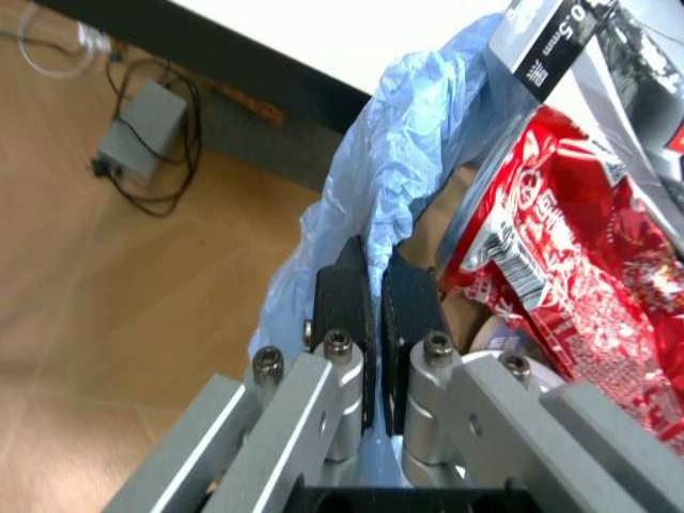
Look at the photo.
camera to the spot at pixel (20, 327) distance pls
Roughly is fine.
Around 0.73 m
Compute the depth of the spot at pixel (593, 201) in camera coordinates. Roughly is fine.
Around 0.10 m
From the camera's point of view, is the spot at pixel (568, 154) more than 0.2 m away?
No
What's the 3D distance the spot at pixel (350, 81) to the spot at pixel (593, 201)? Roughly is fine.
Around 0.14 m
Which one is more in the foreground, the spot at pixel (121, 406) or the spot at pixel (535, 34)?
The spot at pixel (535, 34)
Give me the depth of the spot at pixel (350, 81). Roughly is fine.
Around 0.21 m
